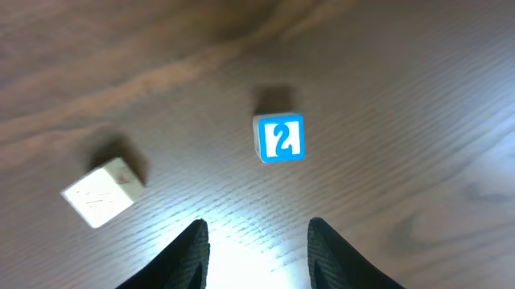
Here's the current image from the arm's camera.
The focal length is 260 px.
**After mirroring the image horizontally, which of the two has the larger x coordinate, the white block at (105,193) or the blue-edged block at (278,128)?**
The white block.

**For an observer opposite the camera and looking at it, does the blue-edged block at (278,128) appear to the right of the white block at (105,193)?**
No.

